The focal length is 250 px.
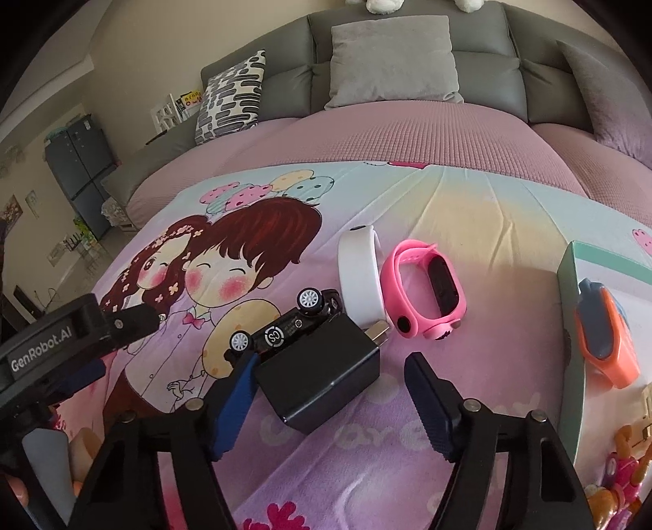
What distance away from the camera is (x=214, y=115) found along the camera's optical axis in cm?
76.4

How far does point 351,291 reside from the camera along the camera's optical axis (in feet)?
0.39

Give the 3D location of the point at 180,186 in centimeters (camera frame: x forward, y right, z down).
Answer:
(60.9, -44.9, -30.3)

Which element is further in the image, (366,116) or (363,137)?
(366,116)

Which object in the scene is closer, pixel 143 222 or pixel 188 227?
pixel 188 227

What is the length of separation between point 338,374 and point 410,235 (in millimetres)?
126

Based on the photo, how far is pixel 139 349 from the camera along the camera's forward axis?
0.18 m

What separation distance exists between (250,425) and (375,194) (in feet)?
0.70

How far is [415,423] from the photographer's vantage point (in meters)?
0.10

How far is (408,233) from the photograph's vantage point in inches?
7.12

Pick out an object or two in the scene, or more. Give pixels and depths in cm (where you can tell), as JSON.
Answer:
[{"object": "black charger block", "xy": [321, 375], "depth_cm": 9.5}, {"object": "teal-rimmed tray", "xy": [570, 326]}, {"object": "pink watch", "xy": [426, 290], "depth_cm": 14.7}, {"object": "black toy car", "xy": [285, 322], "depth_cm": 12.8}, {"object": "white band", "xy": [360, 273]}]

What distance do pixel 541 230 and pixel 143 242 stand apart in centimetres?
49.3

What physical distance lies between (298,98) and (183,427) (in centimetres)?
105.8

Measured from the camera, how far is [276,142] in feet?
1.61

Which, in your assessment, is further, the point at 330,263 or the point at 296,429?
the point at 330,263

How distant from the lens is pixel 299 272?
18.2cm

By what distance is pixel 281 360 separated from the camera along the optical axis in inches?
4.02

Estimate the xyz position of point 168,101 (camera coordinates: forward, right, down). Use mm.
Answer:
(1073, -1099, -1269)
